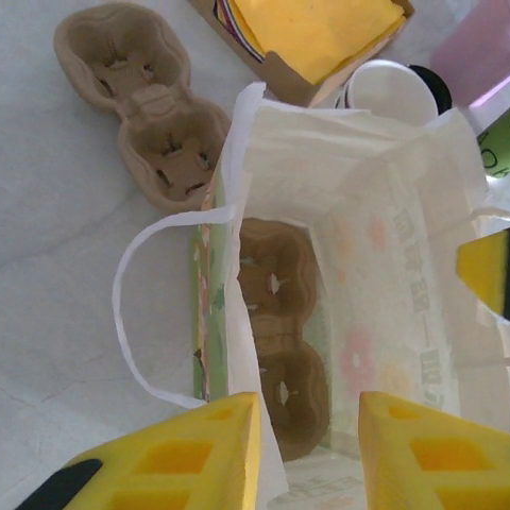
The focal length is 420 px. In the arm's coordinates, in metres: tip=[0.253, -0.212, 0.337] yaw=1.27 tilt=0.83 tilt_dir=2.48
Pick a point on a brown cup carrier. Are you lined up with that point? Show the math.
Brown cup carrier: at (281, 319)
Going straight down, the gripper lands at: (182, 397)
Gap right in the picture ~ 0.078 m
Gap up in the picture ~ 0.068 m
Picture right, in the arm's axes = (cos(yaw), sin(yaw)) = (cos(1.27), sin(1.27)) = (0.296, 0.955)
Picture up, in the arm's axes = (-sin(yaw), cos(yaw)) = (-0.955, 0.296)
Move = gap right * picture right + gap up * picture up = 0.078 * (0.296, 0.955) + 0.068 * (-0.955, 0.296) = (-0.042, 0.095) m
Goal = tip + move = (0.253, -0.212) + (-0.042, 0.095) = (0.211, -0.117) m
Distance to move = sqrt((-0.042)**2 + 0.095**2) = 0.104 m
Lined up (within 0.02 m)? 0.104 >= 0.02, so no
